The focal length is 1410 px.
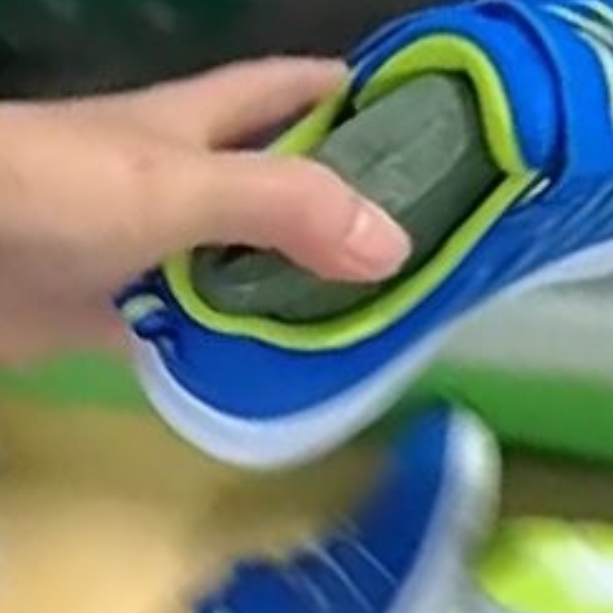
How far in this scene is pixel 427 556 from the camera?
550 millimetres

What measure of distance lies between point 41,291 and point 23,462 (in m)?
0.328

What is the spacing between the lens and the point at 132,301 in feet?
1.112

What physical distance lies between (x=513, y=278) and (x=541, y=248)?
0.66 inches

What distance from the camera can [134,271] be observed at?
0.336m

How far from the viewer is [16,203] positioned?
0.321m

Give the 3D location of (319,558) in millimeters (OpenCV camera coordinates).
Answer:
(6, 106, 589)

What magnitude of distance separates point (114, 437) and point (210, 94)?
0.980 feet

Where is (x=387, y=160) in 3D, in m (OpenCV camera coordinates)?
(0.019, -0.035, 0.345)

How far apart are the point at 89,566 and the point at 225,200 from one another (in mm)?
353

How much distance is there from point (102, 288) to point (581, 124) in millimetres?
122

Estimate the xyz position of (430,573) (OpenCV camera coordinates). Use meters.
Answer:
(0.048, 0.104, 0.546)

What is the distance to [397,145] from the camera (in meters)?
0.344

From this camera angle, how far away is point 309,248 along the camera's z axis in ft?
1.059

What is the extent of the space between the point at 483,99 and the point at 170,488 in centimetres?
34.5

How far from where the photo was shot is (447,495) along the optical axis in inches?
22.36

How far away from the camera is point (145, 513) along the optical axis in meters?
0.642

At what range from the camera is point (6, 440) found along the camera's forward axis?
651mm
